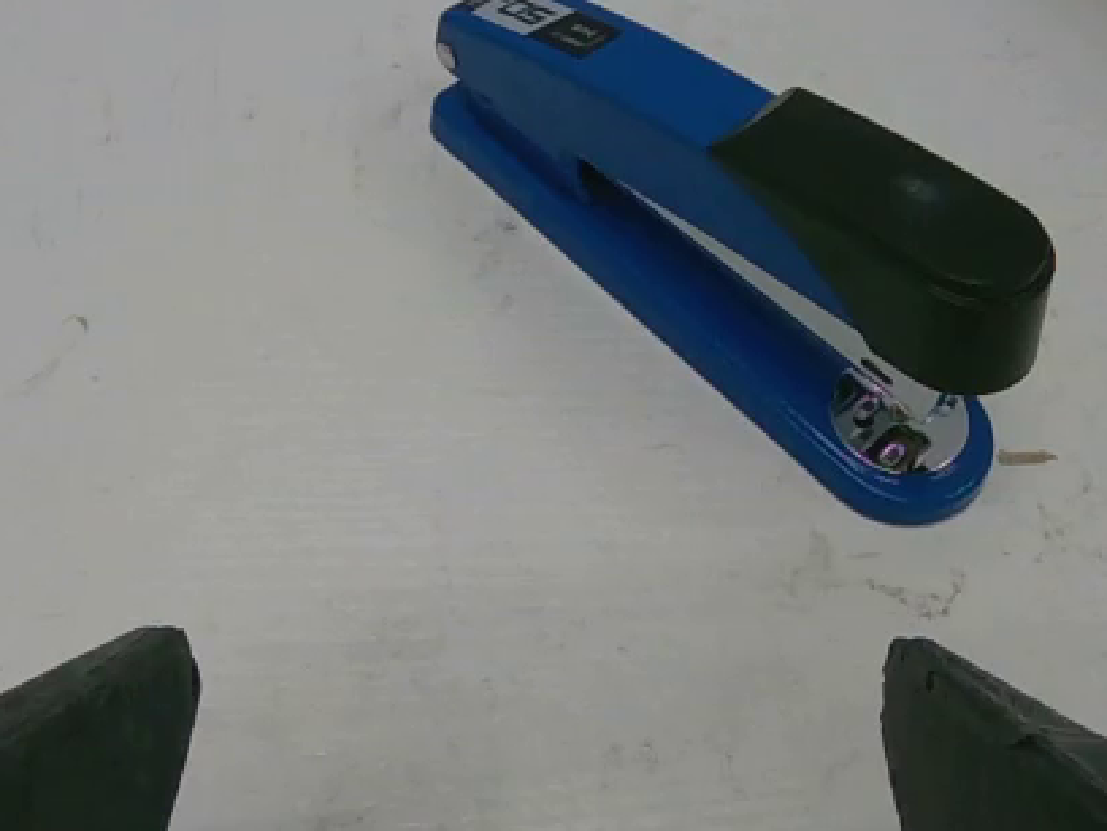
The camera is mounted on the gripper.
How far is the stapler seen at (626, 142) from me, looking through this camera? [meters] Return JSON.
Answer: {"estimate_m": 0.232}
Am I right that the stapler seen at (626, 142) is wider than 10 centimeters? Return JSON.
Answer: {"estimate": false}
